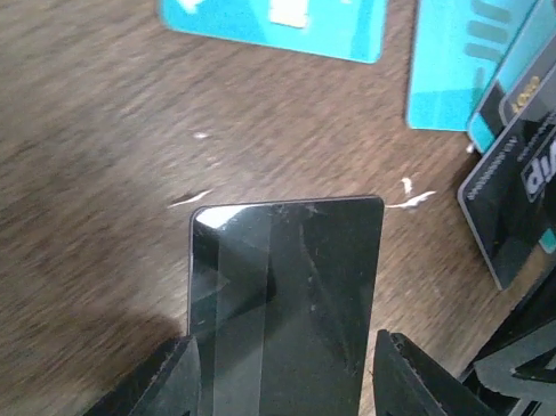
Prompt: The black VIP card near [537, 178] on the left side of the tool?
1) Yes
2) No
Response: 2) No

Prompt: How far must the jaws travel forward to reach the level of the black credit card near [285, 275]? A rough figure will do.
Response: 2 cm.

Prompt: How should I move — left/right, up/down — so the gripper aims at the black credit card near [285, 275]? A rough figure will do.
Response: 0 cm left, 1 cm up.

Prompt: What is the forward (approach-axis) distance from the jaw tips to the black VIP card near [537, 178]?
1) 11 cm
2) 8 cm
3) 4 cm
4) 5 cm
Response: 2) 8 cm

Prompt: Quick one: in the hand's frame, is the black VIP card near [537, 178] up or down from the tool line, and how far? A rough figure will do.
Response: 1 cm up.

